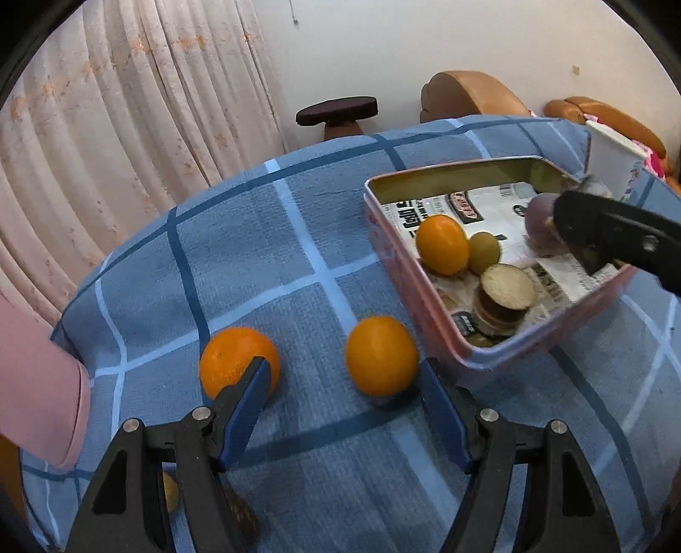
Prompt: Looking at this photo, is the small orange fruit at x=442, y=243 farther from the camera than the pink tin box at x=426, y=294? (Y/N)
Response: Y

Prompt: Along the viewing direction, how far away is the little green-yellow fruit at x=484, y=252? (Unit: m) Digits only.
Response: 0.151

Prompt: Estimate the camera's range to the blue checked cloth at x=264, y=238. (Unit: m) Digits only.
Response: 0.202

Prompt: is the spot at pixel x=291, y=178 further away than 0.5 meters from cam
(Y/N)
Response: N

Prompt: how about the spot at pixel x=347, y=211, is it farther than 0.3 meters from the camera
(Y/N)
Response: N

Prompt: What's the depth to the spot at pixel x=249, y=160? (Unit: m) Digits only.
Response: 1.535

